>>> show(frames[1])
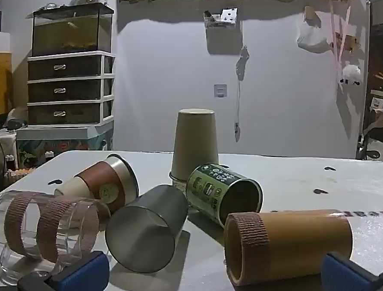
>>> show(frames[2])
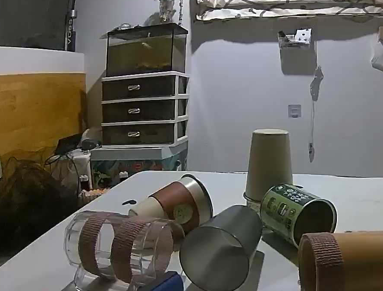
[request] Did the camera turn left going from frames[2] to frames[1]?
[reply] no
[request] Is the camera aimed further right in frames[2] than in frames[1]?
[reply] no
